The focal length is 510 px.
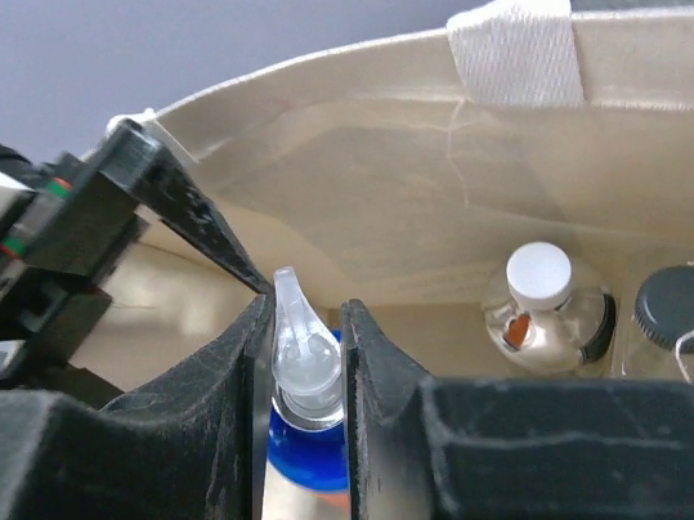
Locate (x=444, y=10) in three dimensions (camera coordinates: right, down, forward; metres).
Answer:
(0.105, -0.268, 0.537)

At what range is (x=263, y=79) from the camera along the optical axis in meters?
0.206

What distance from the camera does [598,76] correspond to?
0.149 meters

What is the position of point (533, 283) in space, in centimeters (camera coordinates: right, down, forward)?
(9.1, 1.2, 25.0)

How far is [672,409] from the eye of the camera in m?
0.034

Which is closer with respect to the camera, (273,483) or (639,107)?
(639,107)

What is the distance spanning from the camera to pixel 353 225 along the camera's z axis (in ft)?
1.084

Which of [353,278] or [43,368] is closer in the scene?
[43,368]

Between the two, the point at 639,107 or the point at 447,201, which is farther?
the point at 447,201

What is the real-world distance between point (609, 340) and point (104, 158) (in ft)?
0.856

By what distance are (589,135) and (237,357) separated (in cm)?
14.7

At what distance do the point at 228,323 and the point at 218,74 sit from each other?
13.59 inches

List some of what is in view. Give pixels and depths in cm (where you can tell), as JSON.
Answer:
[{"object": "bag", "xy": [426, 185], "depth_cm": 27.4}, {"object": "clear bottle", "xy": [684, 313]}, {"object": "silver bottle", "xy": [542, 309], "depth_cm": 25.2}, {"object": "blue-and-orange bottle", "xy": [312, 443], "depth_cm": 16.8}]

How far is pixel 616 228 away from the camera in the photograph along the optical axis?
0.268 m

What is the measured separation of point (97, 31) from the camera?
51.0 centimetres

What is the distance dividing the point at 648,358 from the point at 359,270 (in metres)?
0.212

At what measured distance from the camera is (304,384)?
0.141 meters

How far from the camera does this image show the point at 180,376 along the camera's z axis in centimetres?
8.7
